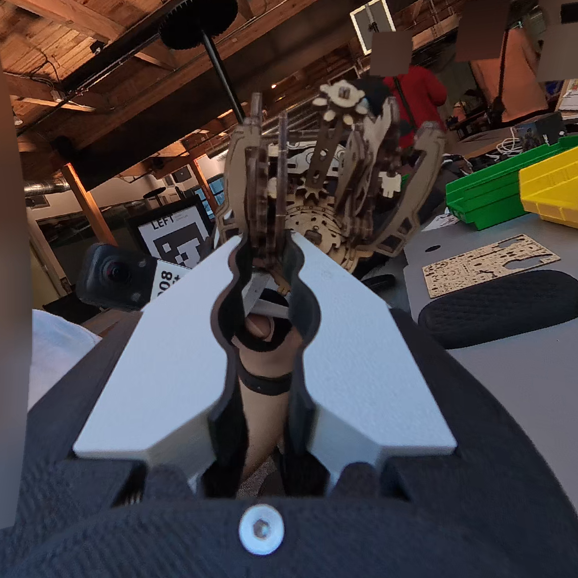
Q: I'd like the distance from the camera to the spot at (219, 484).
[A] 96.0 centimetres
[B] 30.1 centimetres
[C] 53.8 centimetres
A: B
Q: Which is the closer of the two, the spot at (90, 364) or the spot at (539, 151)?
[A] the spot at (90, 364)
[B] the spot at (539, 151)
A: A
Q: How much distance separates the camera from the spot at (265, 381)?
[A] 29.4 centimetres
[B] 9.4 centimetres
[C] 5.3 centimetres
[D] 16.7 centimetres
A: A
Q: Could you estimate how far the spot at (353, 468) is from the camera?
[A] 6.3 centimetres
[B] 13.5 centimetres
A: A
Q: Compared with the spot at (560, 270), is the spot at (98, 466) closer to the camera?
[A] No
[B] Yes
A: B
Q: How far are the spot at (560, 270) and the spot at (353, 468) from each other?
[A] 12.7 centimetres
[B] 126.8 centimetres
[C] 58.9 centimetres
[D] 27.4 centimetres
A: C
